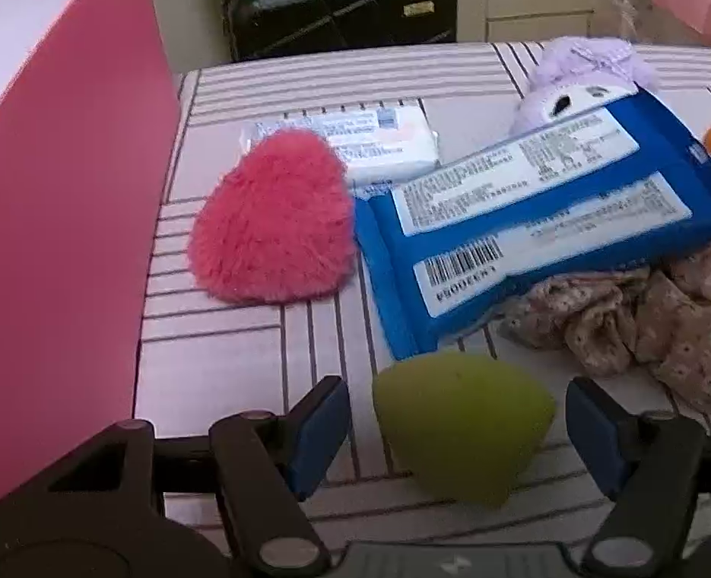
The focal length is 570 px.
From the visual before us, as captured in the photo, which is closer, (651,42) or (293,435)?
(293,435)

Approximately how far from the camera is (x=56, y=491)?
7.3 centimetres

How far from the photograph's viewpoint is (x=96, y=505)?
0.222 feet

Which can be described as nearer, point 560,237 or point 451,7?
point 560,237

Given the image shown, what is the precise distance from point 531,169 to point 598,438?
4.39 inches

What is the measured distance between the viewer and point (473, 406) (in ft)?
0.451

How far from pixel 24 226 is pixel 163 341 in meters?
0.083

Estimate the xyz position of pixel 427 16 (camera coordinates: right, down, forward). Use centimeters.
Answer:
(9.6, -40.0, 76.3)

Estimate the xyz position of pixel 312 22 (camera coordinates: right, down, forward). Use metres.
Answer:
(-0.071, -0.367, 0.729)

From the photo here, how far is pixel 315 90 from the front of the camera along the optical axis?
29.2 cm

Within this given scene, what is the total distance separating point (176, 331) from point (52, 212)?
73mm

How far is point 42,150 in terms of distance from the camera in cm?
13.3

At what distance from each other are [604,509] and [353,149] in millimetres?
160

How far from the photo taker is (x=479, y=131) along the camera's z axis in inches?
10.18

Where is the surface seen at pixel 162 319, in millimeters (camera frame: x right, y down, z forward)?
(-73, 12, 204)

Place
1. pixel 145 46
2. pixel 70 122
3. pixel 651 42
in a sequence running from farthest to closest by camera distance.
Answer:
pixel 651 42
pixel 145 46
pixel 70 122

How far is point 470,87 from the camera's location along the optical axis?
28.3cm

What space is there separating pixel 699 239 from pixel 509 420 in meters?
0.084

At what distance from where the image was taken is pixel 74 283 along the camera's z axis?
15.0 centimetres

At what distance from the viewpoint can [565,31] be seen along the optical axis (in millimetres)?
1058

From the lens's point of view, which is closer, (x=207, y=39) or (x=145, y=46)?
(x=145, y=46)

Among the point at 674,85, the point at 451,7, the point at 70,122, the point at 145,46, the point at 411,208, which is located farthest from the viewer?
the point at 451,7

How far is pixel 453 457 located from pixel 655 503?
0.248 ft
